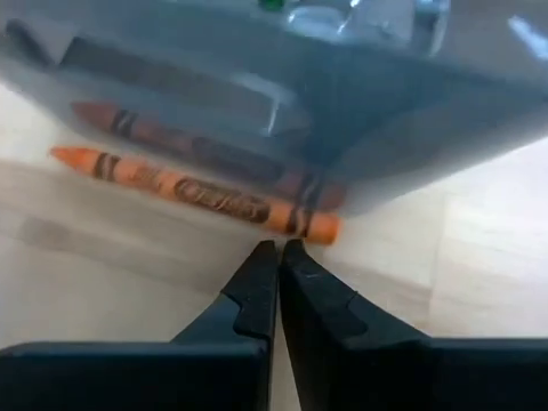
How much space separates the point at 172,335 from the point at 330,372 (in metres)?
0.057

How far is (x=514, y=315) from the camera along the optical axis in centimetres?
11.1

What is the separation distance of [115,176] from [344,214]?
0.072 m

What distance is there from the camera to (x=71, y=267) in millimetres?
110

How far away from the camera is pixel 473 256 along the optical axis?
0.116 m

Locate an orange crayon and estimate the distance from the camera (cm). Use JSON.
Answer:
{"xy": [193, 191], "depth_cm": 11.3}

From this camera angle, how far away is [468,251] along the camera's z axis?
0.116m

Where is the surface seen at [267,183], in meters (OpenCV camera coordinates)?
(-0.002, -0.007, 0.113)

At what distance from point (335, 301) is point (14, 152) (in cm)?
11.7

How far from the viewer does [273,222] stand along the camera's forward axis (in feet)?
0.372

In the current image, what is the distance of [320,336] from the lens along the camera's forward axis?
2.72 inches

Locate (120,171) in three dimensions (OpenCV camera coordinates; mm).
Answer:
(-48, -11, 112)

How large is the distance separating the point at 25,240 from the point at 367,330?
10.6cm

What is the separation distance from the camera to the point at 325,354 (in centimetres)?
6.6

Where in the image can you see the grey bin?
(364, 69)

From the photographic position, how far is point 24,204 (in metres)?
0.115
